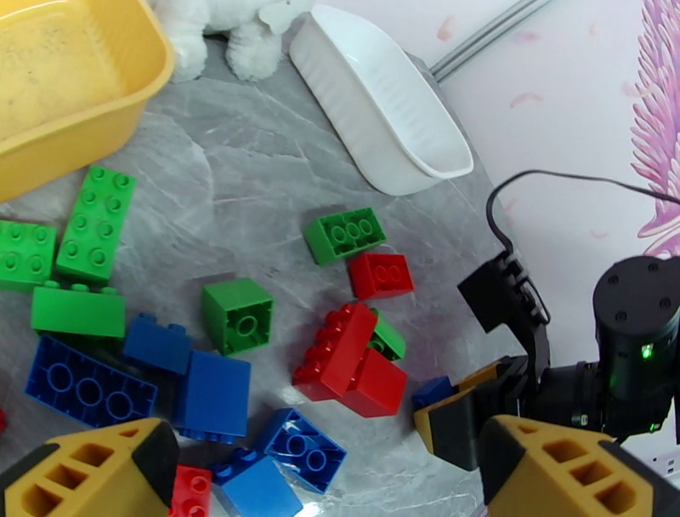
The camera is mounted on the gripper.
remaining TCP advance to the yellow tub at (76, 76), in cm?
~16.7cm
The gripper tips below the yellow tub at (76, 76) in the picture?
yes
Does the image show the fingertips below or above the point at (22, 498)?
above
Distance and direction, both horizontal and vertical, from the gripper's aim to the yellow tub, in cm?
19.0cm to the left, then 12.7cm up
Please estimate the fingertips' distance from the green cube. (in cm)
~11.3cm
